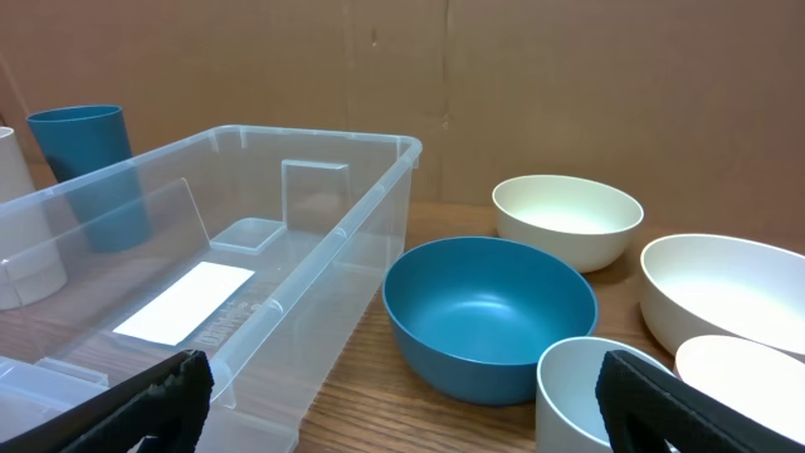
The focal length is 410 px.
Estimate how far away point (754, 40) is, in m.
0.442
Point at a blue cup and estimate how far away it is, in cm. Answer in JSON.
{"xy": [79, 132], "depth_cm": 44.1}
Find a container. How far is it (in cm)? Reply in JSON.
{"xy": [274, 201], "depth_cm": 55.2}
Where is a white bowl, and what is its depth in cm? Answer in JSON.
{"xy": [566, 214], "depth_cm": 53.4}
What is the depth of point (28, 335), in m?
0.326
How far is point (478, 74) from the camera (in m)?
0.542
